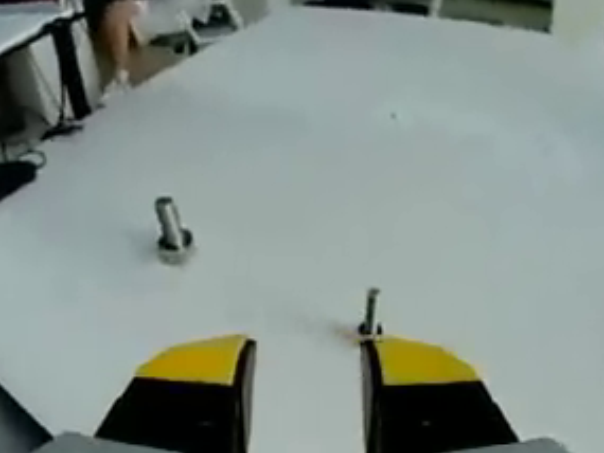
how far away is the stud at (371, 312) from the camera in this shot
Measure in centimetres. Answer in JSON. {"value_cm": 33.2}
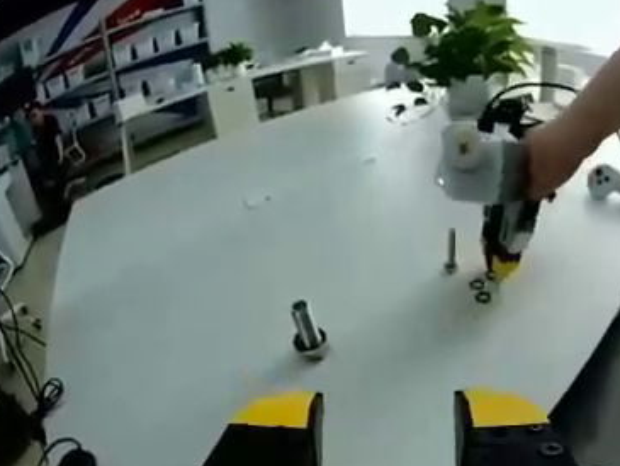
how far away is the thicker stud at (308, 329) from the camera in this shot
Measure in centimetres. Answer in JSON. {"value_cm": 33.9}
